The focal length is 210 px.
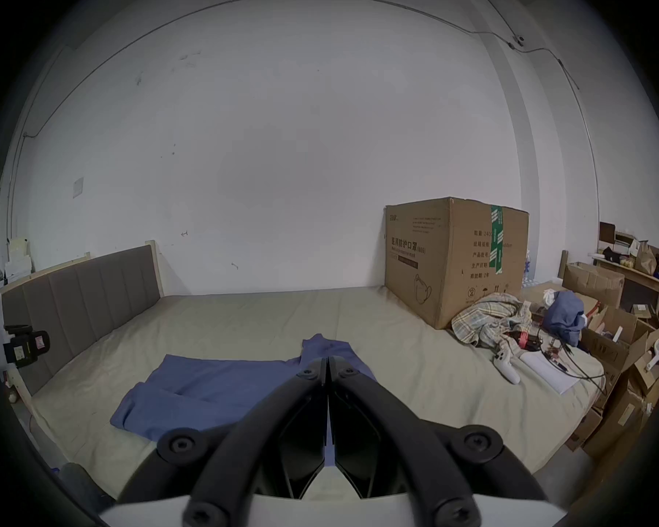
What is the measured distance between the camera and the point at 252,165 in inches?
41.29

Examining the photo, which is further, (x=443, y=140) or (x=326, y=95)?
(x=443, y=140)

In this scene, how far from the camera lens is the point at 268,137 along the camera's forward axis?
1024 mm

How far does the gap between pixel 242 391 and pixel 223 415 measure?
89 millimetres

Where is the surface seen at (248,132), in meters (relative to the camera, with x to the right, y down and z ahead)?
(-0.469, -0.769, 1.001)

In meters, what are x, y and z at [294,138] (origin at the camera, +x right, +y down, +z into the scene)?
(-0.200, -0.717, 1.043)

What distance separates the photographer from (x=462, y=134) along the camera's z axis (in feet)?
3.69

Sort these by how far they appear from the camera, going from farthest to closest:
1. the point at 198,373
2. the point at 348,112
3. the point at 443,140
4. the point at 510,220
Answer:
1. the point at 443,140
2. the point at 348,112
3. the point at 510,220
4. the point at 198,373

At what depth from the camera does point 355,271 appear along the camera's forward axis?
124.4 cm

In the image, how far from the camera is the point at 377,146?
3.608ft

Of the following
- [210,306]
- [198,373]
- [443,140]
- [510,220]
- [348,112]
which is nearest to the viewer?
[198,373]

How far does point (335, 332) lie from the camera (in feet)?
2.34

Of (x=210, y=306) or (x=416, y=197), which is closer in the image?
(x=210, y=306)

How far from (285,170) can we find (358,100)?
2.140 ft

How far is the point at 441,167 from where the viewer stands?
116.2 cm

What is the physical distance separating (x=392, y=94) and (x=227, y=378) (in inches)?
66.14

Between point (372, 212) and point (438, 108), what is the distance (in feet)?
3.17

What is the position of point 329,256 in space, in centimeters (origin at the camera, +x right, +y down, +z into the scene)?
(0.1, -3.8, 120.8)

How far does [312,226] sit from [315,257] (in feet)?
0.58

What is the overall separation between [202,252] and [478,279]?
1421mm

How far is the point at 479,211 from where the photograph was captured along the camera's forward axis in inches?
24.27

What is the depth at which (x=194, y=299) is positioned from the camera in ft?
3.40
